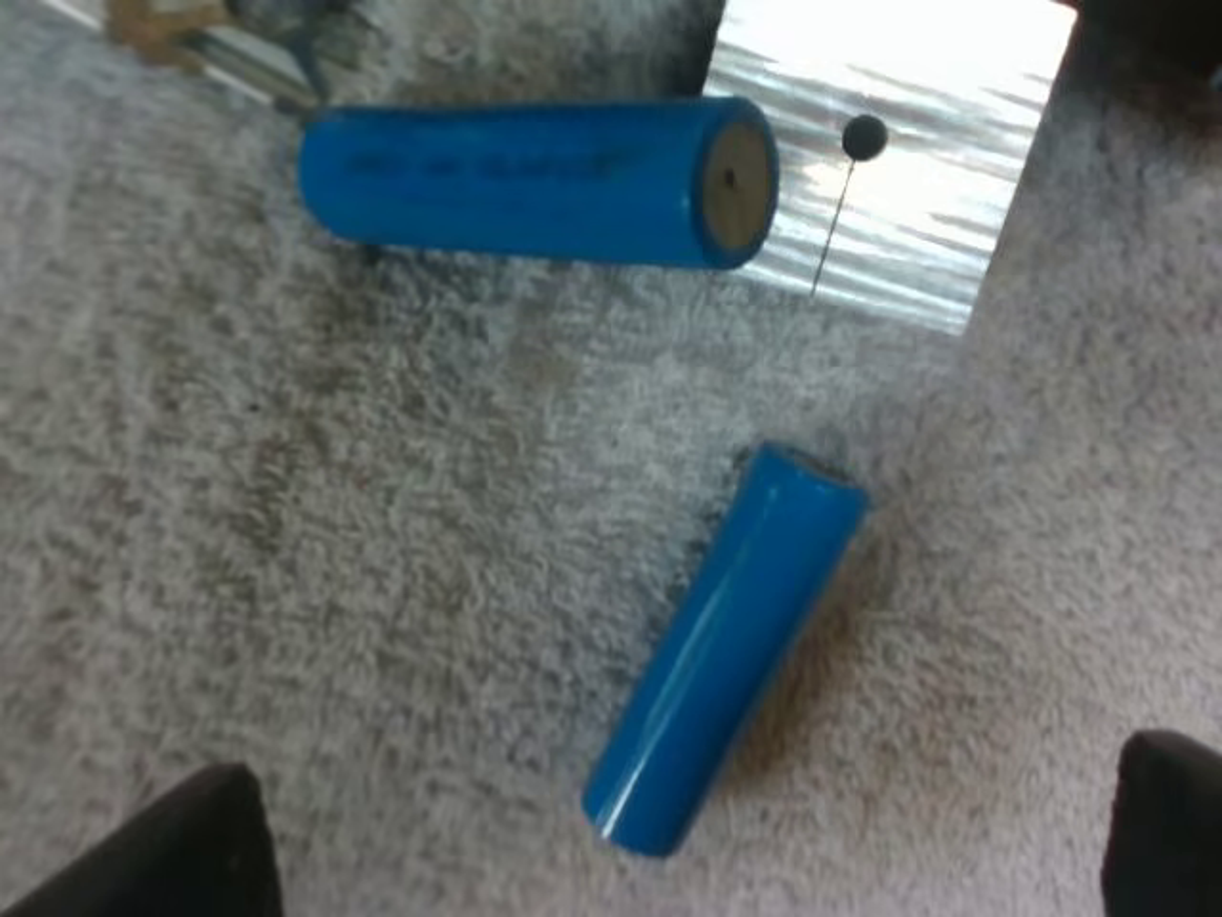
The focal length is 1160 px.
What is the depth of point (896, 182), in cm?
13.6
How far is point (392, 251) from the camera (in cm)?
16.3
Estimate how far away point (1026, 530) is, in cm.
17.2
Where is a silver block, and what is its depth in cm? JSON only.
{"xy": [898, 170], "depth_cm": 13.5}
